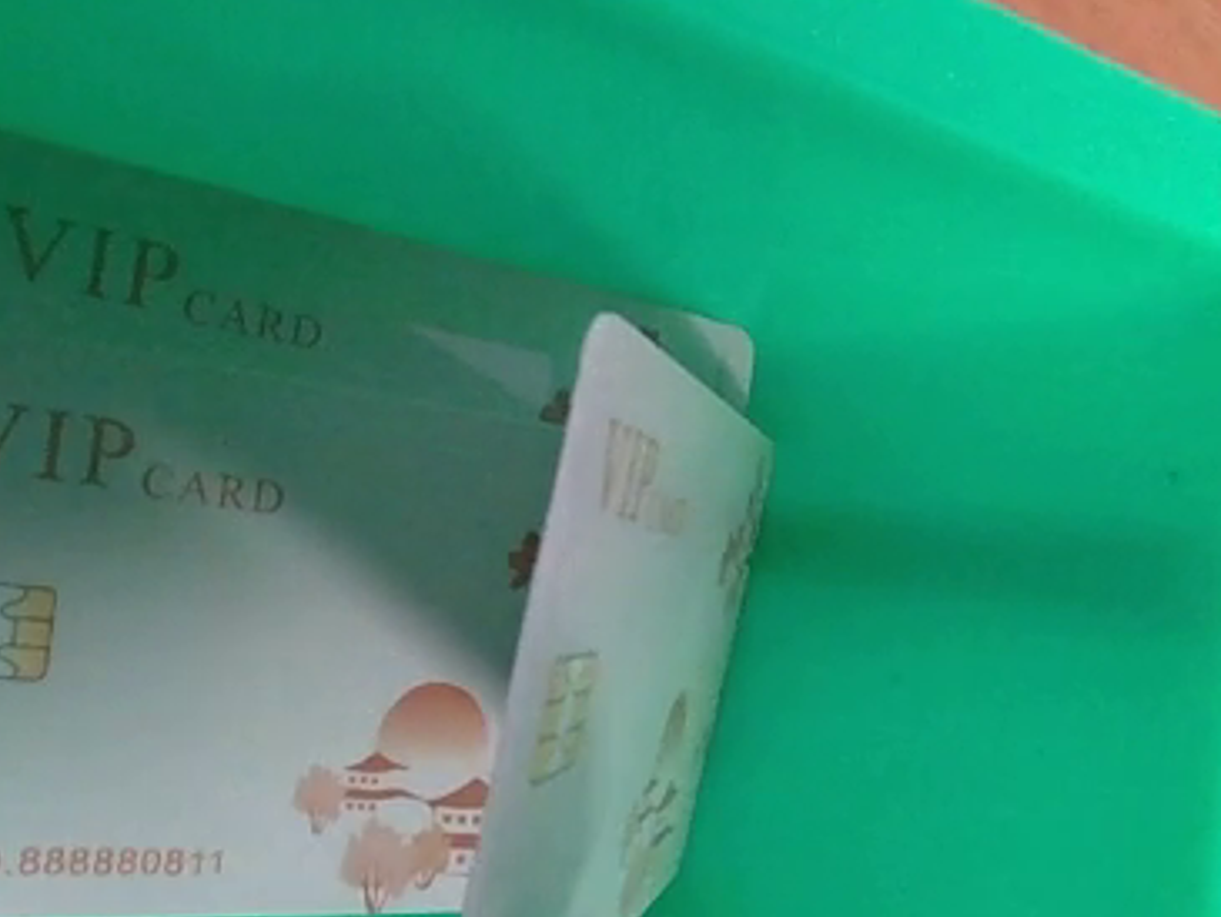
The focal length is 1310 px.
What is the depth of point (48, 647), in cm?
12.2
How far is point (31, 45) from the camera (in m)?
0.095
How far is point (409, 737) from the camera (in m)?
0.140
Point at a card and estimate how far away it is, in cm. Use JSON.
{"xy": [55, 242], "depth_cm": 11.9}
